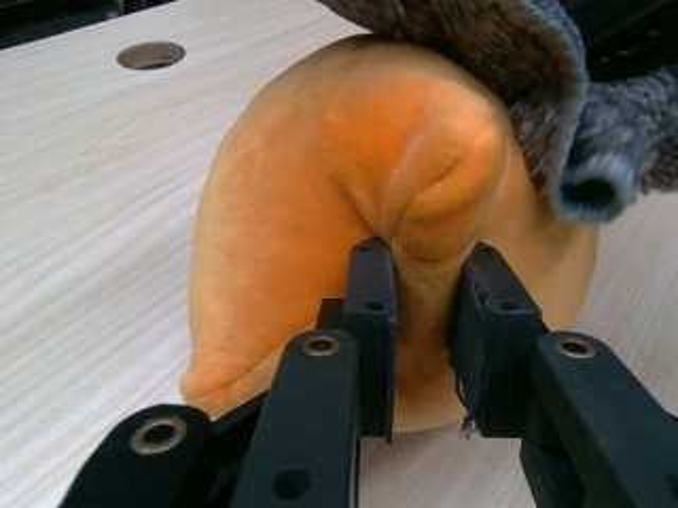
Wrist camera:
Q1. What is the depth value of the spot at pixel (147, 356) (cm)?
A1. 19.1 centimetres

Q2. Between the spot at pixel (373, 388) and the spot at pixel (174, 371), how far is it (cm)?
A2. 13.1 centimetres

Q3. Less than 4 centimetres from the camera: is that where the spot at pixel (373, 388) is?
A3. no

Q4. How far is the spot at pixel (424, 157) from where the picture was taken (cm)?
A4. 8.7 centimetres

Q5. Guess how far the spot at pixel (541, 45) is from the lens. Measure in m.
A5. 0.101 metres

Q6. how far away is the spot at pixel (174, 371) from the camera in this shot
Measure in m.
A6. 0.186 metres

